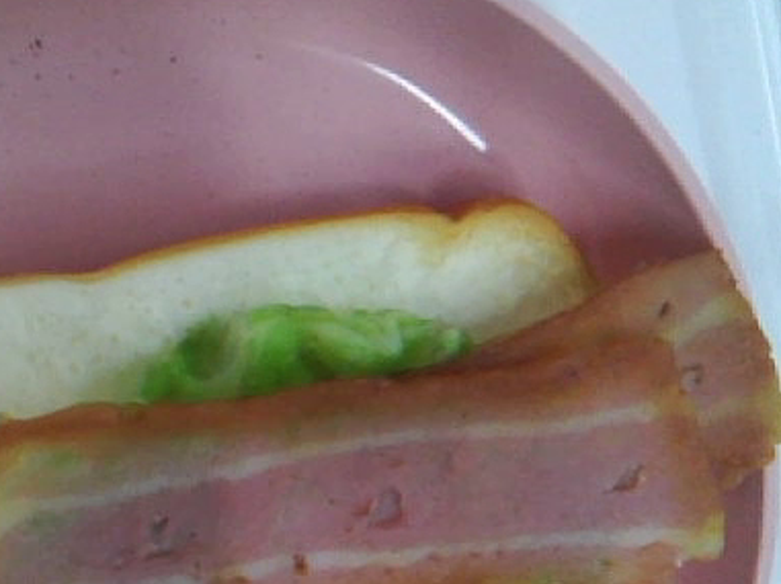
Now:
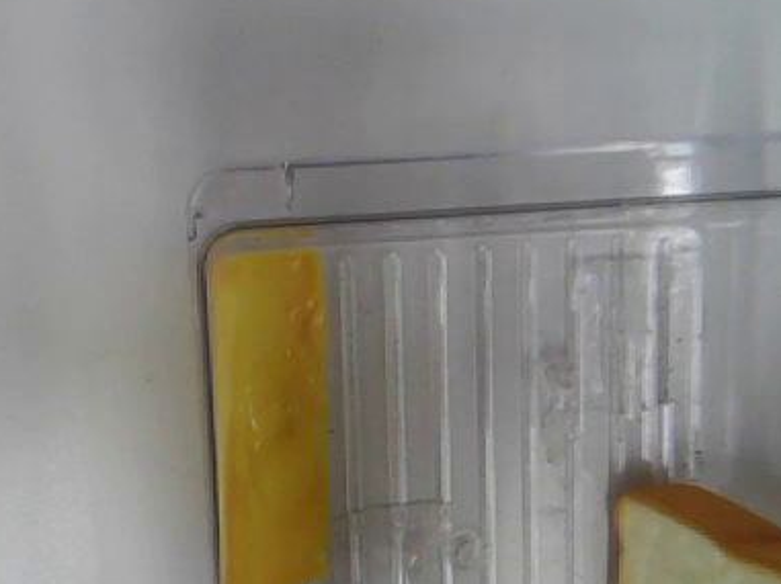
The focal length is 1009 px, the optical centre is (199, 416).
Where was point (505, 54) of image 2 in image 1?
out of view
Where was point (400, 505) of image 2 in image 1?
out of view
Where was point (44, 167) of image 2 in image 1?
out of view
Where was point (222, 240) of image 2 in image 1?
out of view
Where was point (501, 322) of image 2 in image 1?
out of view
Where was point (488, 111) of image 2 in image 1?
out of view
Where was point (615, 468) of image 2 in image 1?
out of view
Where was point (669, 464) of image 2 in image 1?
out of view
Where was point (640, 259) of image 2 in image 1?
out of view
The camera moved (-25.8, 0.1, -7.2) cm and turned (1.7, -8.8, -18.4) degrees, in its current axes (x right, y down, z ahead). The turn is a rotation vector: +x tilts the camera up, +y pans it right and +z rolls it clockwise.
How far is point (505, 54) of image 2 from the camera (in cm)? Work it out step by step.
In image 1: out of view, so can't triangulate
Depth ≈ 24.4 cm
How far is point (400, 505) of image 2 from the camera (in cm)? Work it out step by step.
In image 1: out of view, so can't triangulate
Depth ≈ 25.9 cm
